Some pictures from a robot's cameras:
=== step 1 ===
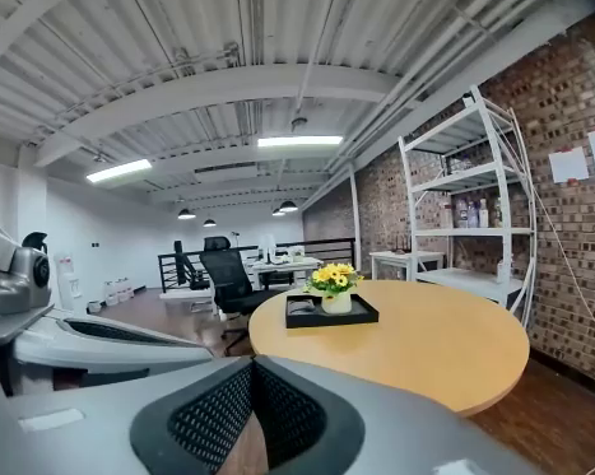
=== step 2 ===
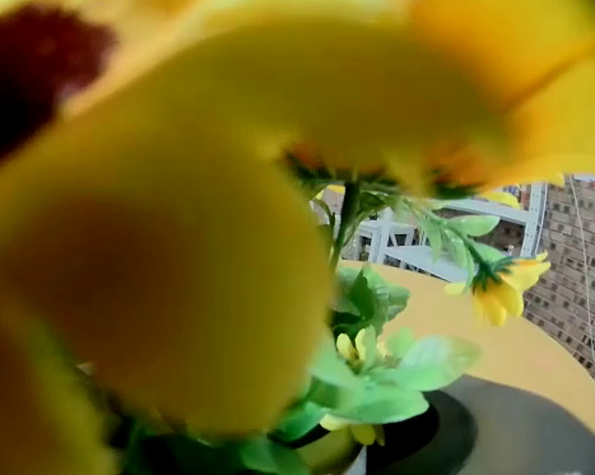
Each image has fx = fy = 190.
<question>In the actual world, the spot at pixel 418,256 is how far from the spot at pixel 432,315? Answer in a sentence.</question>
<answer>The 3D distance between the spot at pixel 418,256 and the spot at pixel 432,315 comes to 1.2 m.</answer>
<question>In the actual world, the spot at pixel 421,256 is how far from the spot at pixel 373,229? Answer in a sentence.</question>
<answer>The Euclidean distance from the spot at pixel 421,256 to the spot at pixel 373,229 measures 0.4 m.</answer>
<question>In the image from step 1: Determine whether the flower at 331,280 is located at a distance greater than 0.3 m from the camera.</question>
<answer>Yep</answer>
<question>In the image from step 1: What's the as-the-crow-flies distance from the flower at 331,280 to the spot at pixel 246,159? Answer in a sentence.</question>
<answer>The vector from the flower at 331,280 to the spot at pixel 246,159 has a length of 3.6 m.</answer>
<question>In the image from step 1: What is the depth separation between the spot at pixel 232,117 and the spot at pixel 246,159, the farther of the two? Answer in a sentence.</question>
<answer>The camera's distance to the spot at pixel 246,159 is greater than its distance to the spot at pixel 232,117 by 0.9 m.</answer>
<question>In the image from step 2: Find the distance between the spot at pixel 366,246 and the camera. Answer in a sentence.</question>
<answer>Looking through the camera, the spot at pixel 366,246 is about 2.6 m away.</answer>
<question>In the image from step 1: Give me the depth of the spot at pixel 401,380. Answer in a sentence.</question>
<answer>Judging by eye, the spot at pixel 401,380 is 0.3 m from the camera.</answer>
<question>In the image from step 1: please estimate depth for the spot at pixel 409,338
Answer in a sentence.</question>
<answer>Along the camera's viewing axis, the spot at pixel 409,338 is 0.5 m out.</answer>
